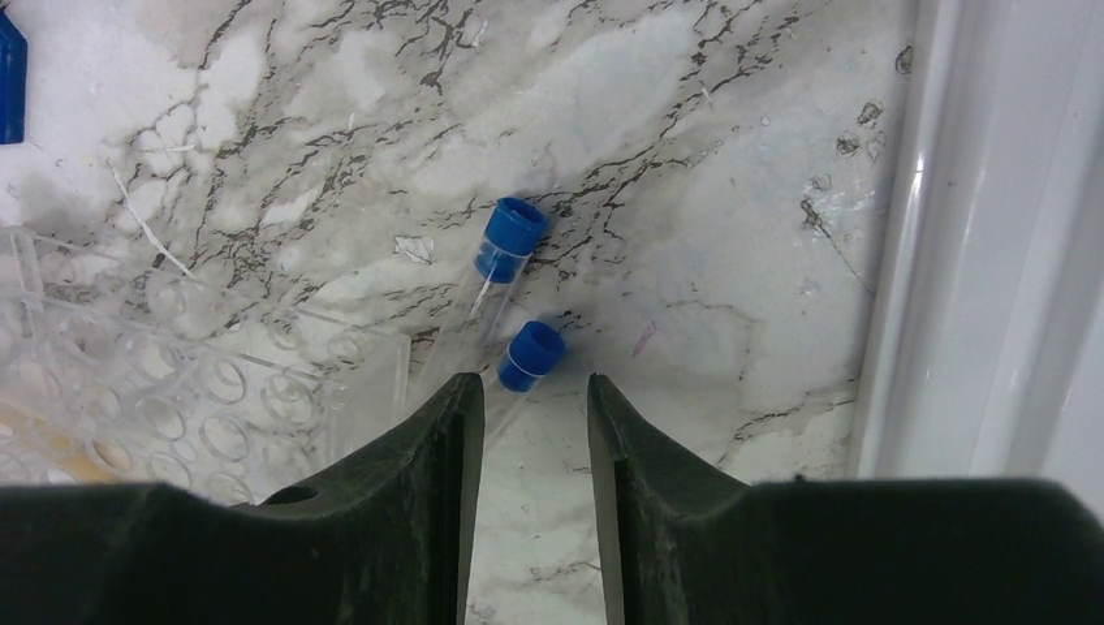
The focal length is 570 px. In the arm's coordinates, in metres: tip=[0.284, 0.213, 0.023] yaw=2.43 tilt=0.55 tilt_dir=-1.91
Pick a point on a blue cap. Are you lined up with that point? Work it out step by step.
Blue cap: pixel (534, 352)
Where the gripper would land: (536, 385)
Gap right in the image ≈ 0.001 m
Gap up in the image ≈ 0.010 m
Image right, in the arm's axes = (cos(yaw), sin(yaw)) = (cos(2.43), sin(2.43)) = (-0.757, 0.653)
Image up, in the arm's axes = (-sin(yaw), cos(yaw)) = (-0.653, -0.757)
Move = gap right × image right + gap up × image up = 0.001 × (-0.757, 0.653) + 0.010 × (-0.653, -0.757) = (-0.007, -0.007) m
New position = tip + move = (0.284, 0.213) + (-0.007, -0.007) = (0.277, 0.206) m
Distance to move = √((-0.007)² + (-0.007)²) = 0.010 m
Lined up (within 0.02 m)? 0.010 < 0.02, so yes
